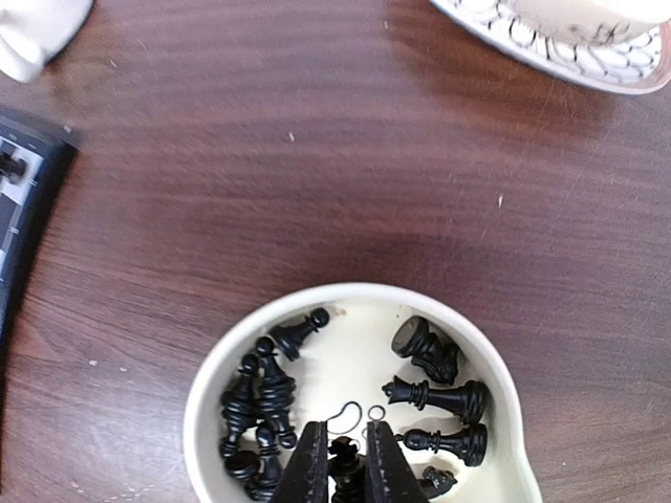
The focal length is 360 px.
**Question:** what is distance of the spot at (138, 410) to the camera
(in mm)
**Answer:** 151 millimetres

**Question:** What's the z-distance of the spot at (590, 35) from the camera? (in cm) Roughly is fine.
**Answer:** 13 centimetres

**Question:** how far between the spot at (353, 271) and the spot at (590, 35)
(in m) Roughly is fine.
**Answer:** 0.17 metres

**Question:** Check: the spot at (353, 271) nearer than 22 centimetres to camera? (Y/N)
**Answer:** Y

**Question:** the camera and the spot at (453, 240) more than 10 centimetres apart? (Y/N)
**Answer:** Y

